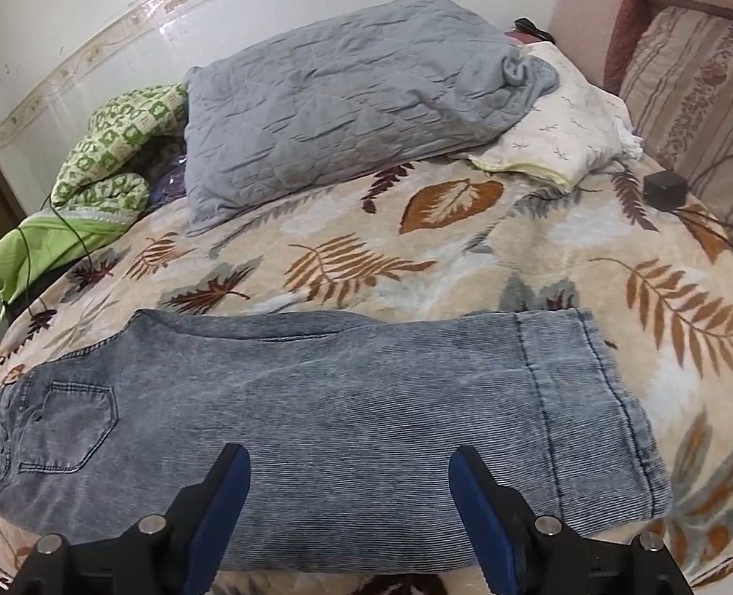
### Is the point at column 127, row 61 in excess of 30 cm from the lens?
Yes.

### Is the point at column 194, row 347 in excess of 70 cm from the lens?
No.

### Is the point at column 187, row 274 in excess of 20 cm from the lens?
Yes.

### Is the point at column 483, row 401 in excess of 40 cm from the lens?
No.

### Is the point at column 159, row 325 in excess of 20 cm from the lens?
Yes.

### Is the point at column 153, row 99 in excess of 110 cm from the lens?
No.

